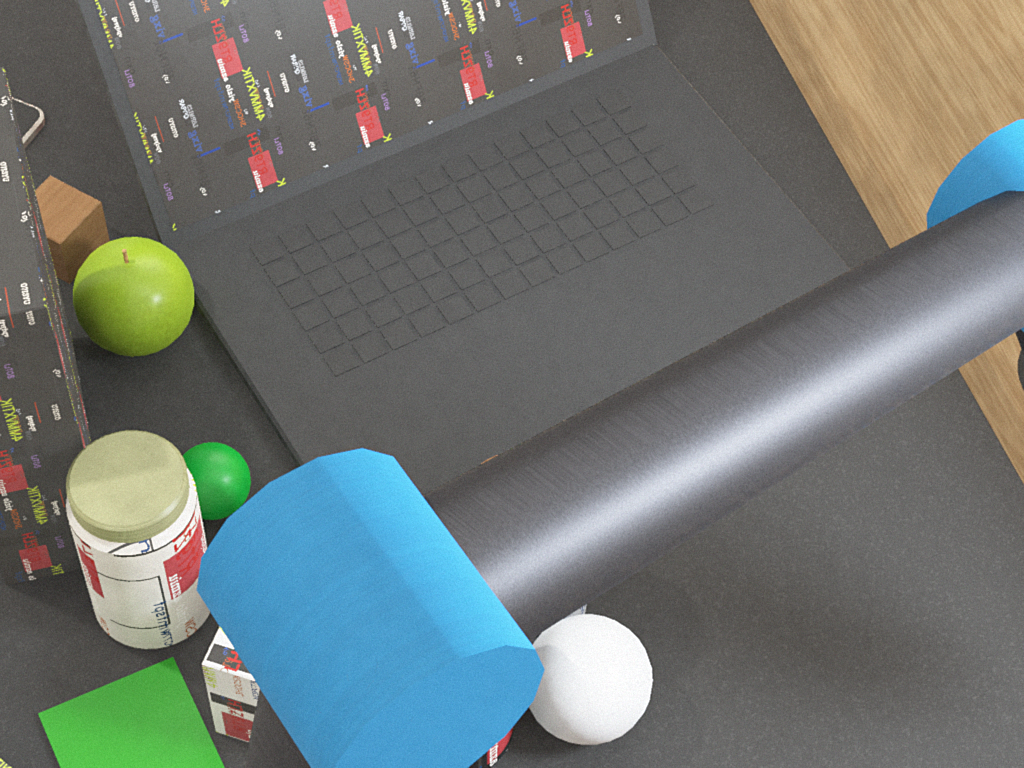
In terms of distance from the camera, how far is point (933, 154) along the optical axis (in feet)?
4.485

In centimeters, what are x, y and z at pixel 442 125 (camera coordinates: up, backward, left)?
(16.3, -135.8, 4.4)

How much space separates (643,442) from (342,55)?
74.0cm

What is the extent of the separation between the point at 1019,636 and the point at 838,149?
46.5 cm

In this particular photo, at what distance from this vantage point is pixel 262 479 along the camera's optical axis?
4.003ft

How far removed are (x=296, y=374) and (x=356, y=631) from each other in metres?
0.731

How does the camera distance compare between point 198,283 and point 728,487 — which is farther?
point 198,283

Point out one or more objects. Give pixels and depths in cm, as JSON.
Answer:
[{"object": "ball", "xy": [591, 680], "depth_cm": 107.8}, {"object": "cube", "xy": [70, 225], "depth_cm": 127.7}]

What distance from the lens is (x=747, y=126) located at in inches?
54.49

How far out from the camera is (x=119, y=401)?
1.250m

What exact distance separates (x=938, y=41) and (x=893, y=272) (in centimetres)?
62.1

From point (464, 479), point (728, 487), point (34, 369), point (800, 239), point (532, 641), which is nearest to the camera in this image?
point (464, 479)

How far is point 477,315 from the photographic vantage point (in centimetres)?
127.6

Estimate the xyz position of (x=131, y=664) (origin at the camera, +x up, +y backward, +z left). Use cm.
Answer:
(-15.0, -115.0, 20.3)

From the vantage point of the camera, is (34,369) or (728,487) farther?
(34,369)

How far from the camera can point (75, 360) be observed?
125.7cm

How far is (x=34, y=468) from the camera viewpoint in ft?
3.603

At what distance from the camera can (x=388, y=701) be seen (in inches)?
20.32
